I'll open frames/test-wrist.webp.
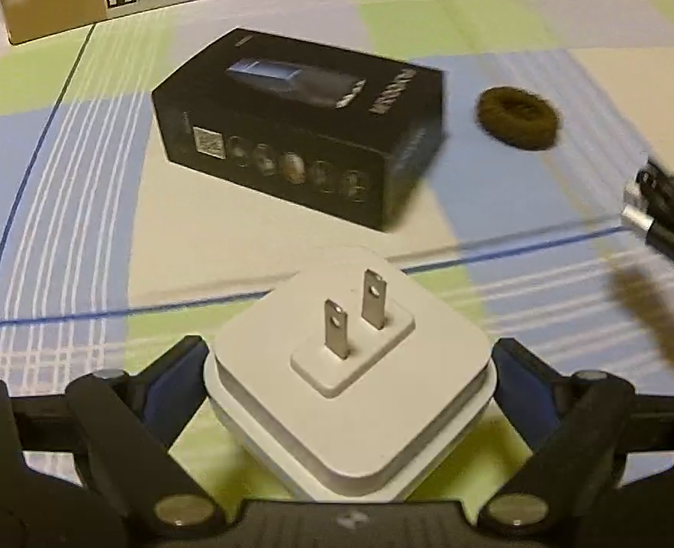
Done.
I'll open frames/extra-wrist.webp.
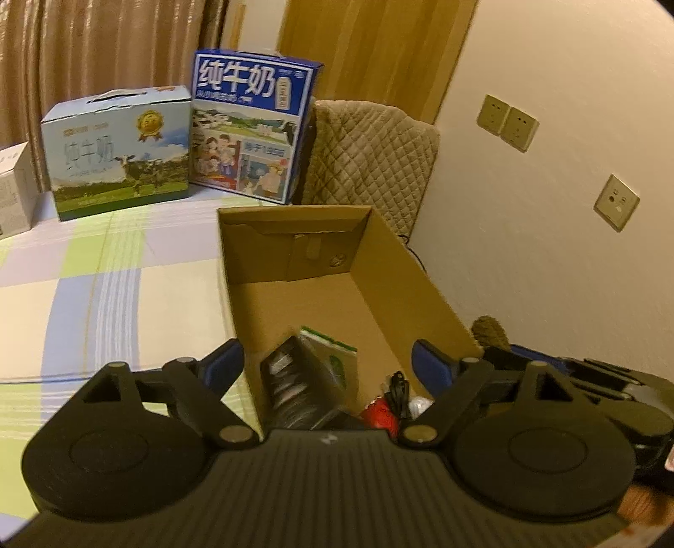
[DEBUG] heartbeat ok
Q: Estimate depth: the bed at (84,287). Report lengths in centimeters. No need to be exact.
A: In this image, the depth of the bed at (84,287) is roughly 36 centimeters.
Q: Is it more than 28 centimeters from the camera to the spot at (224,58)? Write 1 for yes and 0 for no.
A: 1
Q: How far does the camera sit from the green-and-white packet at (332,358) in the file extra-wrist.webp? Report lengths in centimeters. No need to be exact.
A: From where the picture was taken, the green-and-white packet at (332,358) in the file extra-wrist.webp is about 35 centimeters away.
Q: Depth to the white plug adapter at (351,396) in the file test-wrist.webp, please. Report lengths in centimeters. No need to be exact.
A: The distance from the camera to the white plug adapter at (351,396) in the file test-wrist.webp is 12 centimeters.
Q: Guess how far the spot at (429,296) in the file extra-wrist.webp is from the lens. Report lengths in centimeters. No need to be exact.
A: The scene depth at the spot at (429,296) in the file extra-wrist.webp is 34 centimeters.
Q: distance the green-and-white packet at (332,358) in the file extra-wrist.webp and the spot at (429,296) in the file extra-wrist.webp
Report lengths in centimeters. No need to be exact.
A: The distance separating the green-and-white packet at (332,358) in the file extra-wrist.webp and the spot at (429,296) in the file extra-wrist.webp is roughly 13 centimeters.
